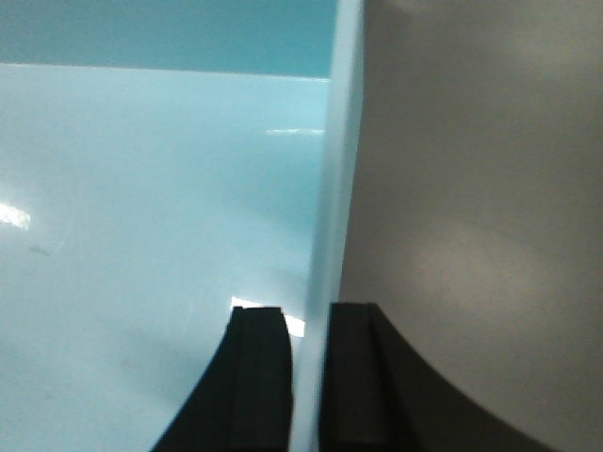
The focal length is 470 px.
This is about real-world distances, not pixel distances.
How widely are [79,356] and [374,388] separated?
18.6 centimetres

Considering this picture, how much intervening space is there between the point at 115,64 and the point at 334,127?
156 millimetres

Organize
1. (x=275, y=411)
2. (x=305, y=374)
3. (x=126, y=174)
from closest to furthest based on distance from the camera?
(x=275, y=411), (x=305, y=374), (x=126, y=174)

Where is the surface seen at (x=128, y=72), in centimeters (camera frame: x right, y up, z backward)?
(-8.3, 6.6, -22.6)

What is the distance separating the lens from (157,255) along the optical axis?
8.77 inches

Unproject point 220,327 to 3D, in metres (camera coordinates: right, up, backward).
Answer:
(-0.039, -0.056, -0.224)

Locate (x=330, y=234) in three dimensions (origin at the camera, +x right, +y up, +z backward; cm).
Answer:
(1.0, -0.8, -15.5)

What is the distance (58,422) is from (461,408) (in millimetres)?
211

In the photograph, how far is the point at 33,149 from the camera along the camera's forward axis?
22.0 cm

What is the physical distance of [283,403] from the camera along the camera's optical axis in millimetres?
78

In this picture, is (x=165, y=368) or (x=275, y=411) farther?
(x=165, y=368)

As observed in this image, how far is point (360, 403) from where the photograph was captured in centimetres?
8.2

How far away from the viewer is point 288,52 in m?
0.214

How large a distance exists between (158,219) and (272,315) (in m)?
0.134

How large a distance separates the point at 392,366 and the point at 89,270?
17.8cm

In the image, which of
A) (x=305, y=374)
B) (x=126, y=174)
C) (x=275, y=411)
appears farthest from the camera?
(x=126, y=174)

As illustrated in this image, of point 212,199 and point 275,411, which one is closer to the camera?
point 275,411

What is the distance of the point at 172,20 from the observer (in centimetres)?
20.5

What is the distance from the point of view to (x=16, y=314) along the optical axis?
223 mm

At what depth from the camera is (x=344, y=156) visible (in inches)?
5.27

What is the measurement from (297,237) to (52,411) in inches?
5.53

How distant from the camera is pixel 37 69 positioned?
0.754 ft

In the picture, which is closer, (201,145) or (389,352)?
(389,352)
